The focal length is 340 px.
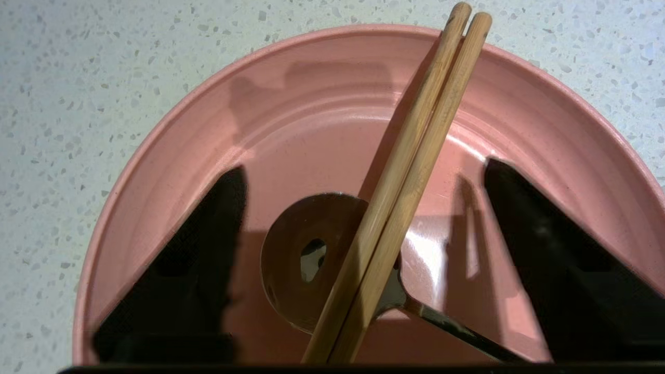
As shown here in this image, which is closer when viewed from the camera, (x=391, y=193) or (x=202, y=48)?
(x=391, y=193)

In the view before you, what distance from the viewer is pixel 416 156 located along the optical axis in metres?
0.11

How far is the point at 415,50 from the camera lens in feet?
0.42

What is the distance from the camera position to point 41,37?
0.17 m

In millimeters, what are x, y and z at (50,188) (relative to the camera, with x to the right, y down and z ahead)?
(-127, -2, 150)

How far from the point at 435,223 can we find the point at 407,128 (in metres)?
0.04

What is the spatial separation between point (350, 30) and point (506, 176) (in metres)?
0.08

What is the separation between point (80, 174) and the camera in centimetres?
15.1

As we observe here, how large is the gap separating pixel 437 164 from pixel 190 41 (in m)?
0.13

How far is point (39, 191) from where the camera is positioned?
0.15m

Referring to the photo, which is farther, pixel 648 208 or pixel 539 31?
pixel 539 31

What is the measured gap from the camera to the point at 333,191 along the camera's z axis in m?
0.14

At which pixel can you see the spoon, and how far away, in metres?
[301,259], 0.114 metres

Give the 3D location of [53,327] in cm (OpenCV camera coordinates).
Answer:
(-11.3, 5.5, 13.6)

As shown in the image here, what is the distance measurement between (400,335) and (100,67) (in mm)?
185

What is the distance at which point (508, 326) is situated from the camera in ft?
0.42

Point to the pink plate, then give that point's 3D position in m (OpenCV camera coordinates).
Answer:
[333,130], at (0.000, -0.025, 0.137)

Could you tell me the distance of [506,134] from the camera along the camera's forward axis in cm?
13.2
